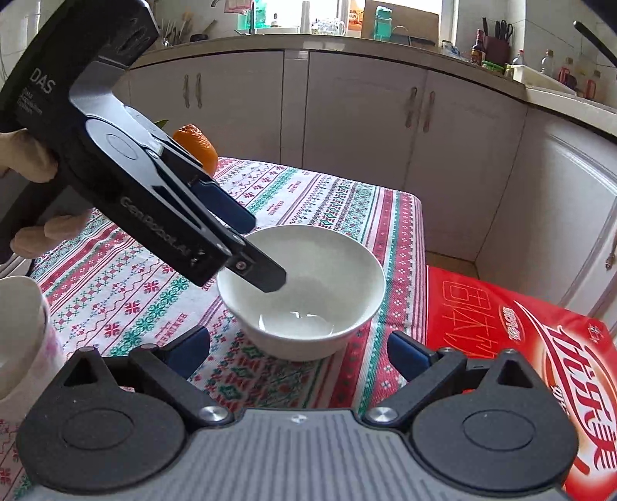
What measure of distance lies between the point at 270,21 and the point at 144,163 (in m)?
1.571

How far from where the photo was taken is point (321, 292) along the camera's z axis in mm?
218

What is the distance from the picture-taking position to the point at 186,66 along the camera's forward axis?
2.803 ft

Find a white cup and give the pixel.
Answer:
(19, 335)

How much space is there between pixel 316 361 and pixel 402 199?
12.10 inches

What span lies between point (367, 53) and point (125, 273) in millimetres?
873

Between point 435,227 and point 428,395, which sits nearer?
point 428,395

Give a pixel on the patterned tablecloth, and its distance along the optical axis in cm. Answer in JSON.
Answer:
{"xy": [339, 208], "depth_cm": 37.4}

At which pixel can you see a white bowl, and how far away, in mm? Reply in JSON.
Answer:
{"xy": [309, 297], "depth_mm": 220}

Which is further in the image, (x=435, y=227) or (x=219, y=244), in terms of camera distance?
(x=435, y=227)

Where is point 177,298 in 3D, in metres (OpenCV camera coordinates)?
(-0.104, 0.029, 0.232)

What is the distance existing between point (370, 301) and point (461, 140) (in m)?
0.893

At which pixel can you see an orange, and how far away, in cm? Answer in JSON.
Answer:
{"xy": [195, 145], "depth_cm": 35.3}

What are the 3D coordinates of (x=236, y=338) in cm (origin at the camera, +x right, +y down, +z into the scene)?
(-4.6, 5.5, 20.5)

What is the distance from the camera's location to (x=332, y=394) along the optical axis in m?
0.174

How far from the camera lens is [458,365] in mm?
77

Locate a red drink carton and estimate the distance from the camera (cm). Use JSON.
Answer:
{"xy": [521, 339], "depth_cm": 21.7}

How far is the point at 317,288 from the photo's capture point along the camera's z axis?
0.721 ft

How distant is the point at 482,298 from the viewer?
263 millimetres

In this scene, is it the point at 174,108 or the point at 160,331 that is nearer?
the point at 160,331

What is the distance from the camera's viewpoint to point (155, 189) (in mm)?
97

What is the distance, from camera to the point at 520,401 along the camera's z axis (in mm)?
47
